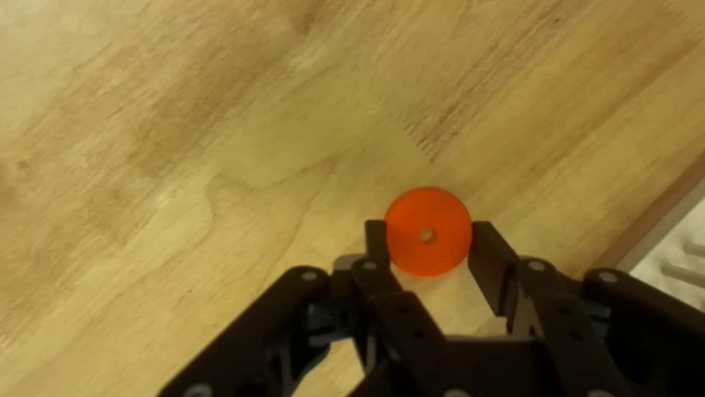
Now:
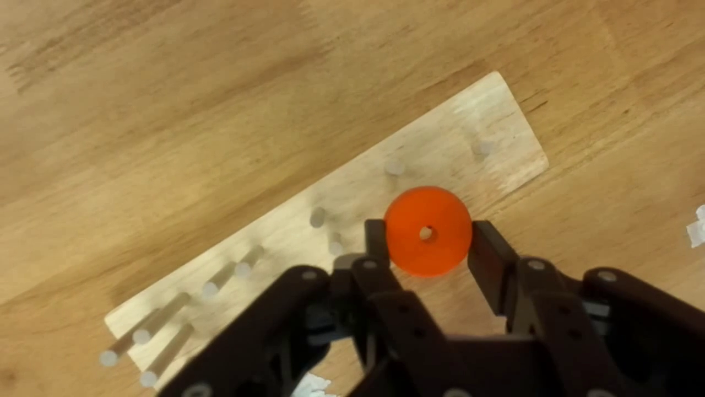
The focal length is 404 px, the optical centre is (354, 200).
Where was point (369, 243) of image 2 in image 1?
on the gripper
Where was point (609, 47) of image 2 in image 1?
out of view
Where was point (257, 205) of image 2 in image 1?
[659, 205]
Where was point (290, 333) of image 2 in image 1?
on the gripper
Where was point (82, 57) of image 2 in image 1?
[478, 114]
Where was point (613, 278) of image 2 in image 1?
on the gripper
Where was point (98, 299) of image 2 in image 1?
hidden
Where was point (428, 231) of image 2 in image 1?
moved
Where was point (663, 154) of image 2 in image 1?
out of view
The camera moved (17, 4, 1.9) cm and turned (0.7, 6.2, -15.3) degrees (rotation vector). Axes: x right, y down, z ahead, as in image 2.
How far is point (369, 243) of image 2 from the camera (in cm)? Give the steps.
In image 1: it moves with the camera, so can't triangulate
Estimated depth ~ 14.4 cm
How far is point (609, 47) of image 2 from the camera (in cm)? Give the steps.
In image 1: out of view, so can't triangulate
Estimated depth ~ 20.5 cm
